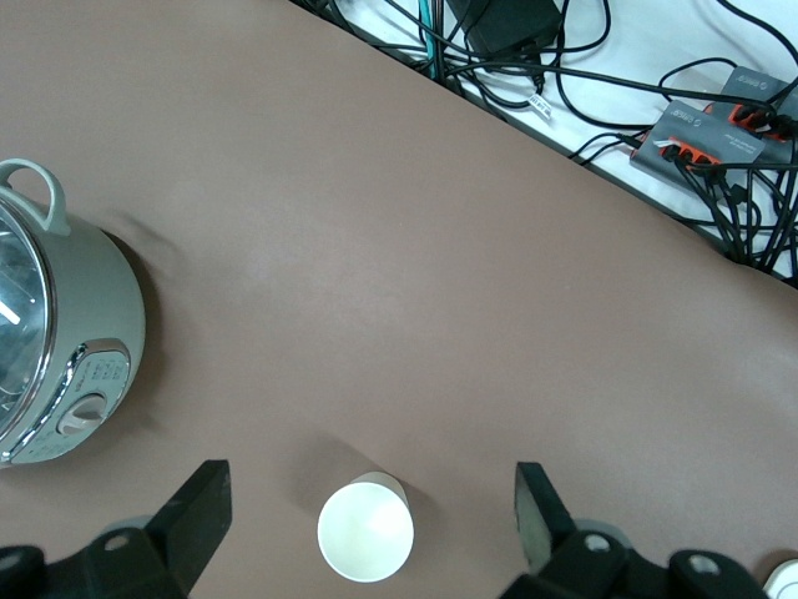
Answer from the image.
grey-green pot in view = yes
